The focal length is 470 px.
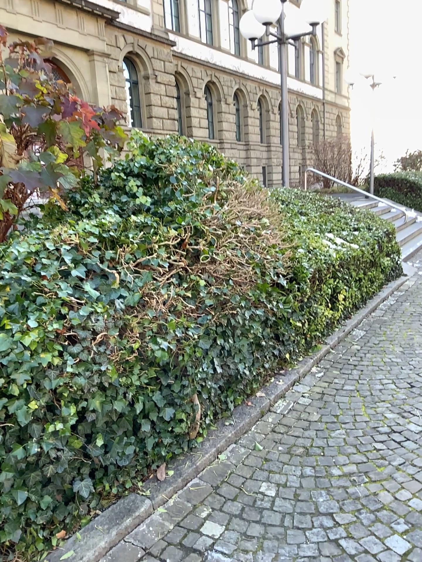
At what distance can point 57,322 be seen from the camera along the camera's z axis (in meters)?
2.00

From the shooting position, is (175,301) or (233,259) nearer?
(175,301)

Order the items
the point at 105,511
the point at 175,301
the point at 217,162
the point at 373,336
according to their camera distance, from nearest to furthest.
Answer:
the point at 105,511 < the point at 175,301 < the point at 217,162 < the point at 373,336

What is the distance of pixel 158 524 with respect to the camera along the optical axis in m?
2.22

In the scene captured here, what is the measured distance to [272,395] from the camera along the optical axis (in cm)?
355

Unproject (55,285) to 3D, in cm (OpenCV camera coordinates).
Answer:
(-69, 5, 209)

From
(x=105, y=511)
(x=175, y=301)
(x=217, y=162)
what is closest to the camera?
(x=105, y=511)

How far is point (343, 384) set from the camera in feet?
12.0

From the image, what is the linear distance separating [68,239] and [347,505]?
192 centimetres

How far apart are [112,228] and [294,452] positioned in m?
1.70

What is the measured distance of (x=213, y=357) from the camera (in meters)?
3.06

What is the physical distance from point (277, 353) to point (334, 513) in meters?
1.64

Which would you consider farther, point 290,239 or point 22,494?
point 290,239

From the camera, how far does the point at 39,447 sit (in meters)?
2.02

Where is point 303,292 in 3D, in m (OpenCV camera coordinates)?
(0.86, 0.16, 4.32)

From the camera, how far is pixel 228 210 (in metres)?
3.47

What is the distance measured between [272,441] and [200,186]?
1796mm

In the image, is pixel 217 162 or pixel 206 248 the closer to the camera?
pixel 206 248

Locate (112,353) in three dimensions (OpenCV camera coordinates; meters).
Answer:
(-0.48, 0.38, 2.27)

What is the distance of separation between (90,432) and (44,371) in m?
0.51

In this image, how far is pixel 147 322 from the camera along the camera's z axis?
2459 mm

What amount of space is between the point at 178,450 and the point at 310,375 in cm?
155

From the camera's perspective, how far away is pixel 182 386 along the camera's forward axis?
2.80 m
